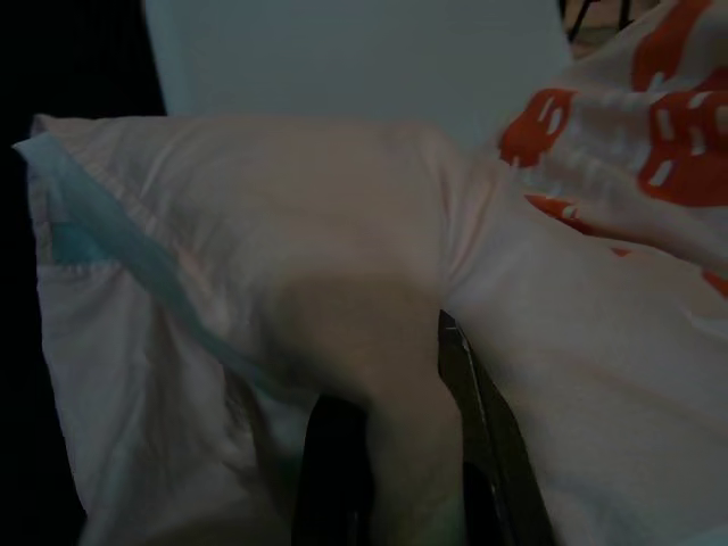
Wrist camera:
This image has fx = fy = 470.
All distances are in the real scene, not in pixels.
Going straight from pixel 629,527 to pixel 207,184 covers 101 millimeters.
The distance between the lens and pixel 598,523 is 71 millimeters.
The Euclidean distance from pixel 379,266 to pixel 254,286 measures 22 millimeters.
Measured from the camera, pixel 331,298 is 71 millimeters away.
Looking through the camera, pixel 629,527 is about 70 millimeters away.
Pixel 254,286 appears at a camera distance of 80 millimeters.
